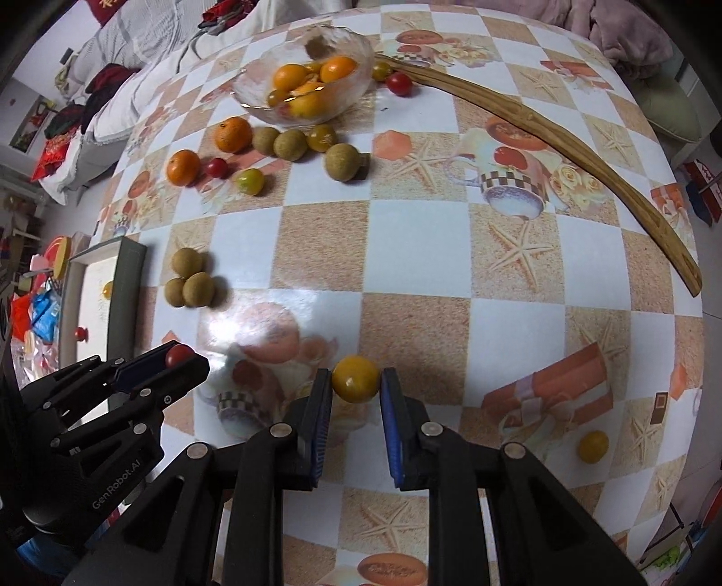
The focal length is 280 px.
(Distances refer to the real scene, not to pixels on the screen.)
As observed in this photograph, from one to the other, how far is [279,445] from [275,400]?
115 millimetres

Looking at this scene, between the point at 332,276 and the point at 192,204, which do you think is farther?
the point at 192,204

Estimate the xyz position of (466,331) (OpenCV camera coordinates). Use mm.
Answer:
(66, 14, 155)

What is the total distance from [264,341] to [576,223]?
0.237 m

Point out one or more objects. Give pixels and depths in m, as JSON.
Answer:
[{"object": "yellow cherry tomato", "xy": [355, 379], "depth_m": 0.111}]

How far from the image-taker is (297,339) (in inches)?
7.01

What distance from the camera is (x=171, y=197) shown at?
9.29 inches

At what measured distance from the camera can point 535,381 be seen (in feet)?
0.457

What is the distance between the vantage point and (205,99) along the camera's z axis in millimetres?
259

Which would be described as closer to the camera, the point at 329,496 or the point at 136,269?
the point at 329,496

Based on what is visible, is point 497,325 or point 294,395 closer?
point 497,325

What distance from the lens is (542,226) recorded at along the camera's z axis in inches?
5.89

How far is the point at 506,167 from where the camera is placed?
0.160 metres

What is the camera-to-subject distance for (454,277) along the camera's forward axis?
16.0 centimetres

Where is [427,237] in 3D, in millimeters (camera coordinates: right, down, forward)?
(46, -44, 167)

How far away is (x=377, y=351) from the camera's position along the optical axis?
0.165 m

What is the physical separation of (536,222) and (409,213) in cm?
8.9

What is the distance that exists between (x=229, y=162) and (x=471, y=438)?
0.976 ft
